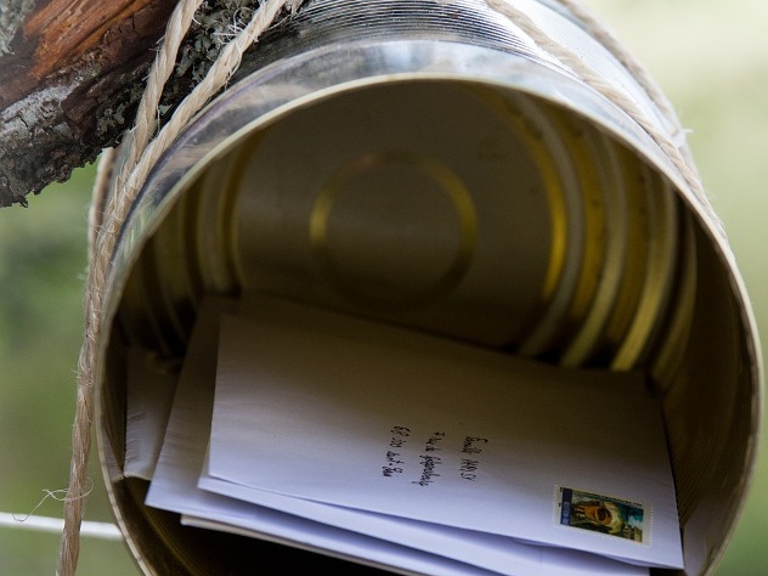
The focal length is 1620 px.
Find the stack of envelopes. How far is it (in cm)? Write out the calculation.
Pixel: (411, 456)
Edges: (129, 388), (673, 519)
Span in the image = √((673 − 129)² + (519 − 388)²) = 560 px
Physical span ≈ 13.2 cm
Distance from the camera = focal length × physical span ÷ span in the image = 1620 × 13.2 ÷ 560 = 38.2 cm
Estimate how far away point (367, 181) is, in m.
0.447
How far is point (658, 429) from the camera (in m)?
0.408
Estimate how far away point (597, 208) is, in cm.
46.4
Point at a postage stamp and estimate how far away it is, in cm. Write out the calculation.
Pixel: (604, 514)
Edges: (558, 502), (649, 526)
Span in the image = √((649 − 558)² + (526 − 502)²) = 94 px
Physical span ≈ 2.2 cm
Distance from the camera = focal length × physical span ÷ span in the image = 1620 × 2.2 ÷ 94 = 37.9 cm
